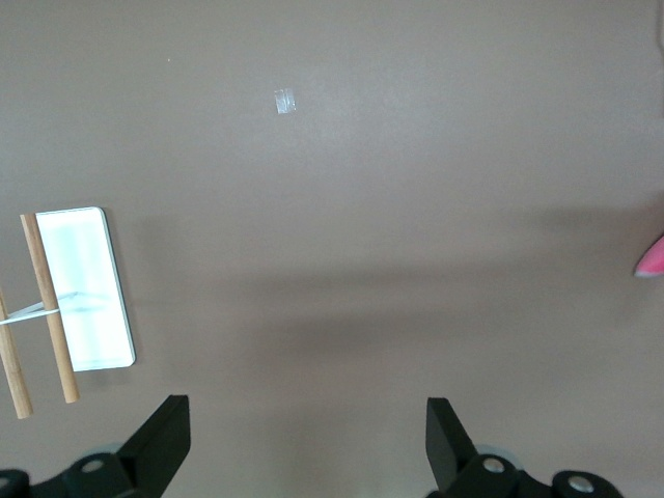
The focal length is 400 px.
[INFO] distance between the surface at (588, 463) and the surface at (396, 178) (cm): 53
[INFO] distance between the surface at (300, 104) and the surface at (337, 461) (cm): 54
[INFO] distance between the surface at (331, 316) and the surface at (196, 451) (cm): 32
